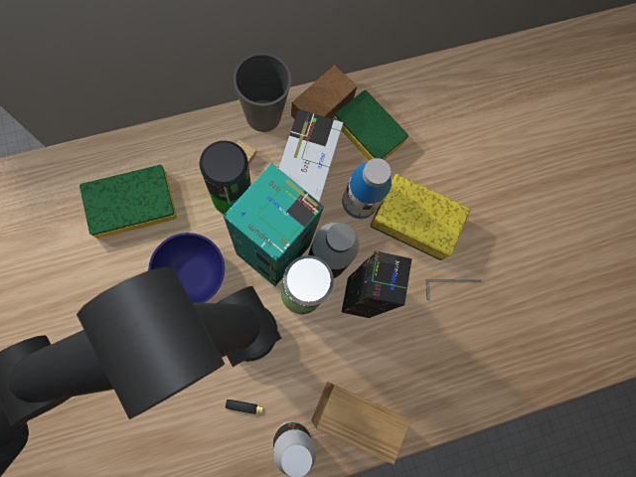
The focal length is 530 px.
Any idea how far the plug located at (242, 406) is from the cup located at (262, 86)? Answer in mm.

410

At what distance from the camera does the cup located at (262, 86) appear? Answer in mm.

704

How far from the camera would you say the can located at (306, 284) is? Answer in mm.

554

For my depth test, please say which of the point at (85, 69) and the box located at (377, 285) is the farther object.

point at (85, 69)

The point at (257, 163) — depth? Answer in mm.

718

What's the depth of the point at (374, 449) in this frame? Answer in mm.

578

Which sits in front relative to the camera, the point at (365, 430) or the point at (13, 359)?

point at (13, 359)

